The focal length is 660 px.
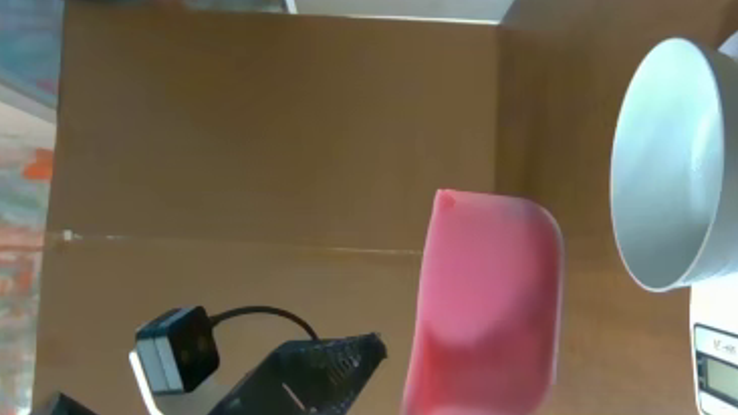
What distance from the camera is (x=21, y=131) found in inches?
98.57

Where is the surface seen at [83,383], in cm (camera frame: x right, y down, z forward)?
(-47.9, 29.9, 113.0)

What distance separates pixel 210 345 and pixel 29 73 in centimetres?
188.7

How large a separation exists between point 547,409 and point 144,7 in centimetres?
94.5

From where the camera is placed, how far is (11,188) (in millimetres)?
2700

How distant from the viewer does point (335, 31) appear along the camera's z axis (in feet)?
3.824

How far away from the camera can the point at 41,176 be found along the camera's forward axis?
2.703 metres

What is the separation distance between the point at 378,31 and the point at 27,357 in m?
2.200

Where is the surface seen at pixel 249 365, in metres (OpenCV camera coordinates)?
(-0.201, 0.269, 1.117)

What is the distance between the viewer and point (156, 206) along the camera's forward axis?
3.768 ft

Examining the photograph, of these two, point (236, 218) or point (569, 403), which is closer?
point (569, 403)

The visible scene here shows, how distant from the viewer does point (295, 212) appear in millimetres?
1140

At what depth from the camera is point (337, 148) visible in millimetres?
1146

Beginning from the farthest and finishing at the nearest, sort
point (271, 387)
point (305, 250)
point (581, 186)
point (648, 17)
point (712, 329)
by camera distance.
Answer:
point (305, 250)
point (581, 186)
point (648, 17)
point (271, 387)
point (712, 329)

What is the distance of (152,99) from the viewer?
116.5cm

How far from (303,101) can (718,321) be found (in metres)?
0.894

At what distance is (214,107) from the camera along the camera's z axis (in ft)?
3.803

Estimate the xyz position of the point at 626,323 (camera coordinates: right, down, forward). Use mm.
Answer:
(219, 99, 538)

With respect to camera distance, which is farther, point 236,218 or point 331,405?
point 236,218

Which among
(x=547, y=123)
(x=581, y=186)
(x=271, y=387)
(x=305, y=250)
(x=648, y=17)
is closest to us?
(x=271, y=387)

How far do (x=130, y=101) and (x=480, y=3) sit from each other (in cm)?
62.0

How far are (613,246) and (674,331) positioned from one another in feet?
0.445

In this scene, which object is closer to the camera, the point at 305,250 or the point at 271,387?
the point at 271,387
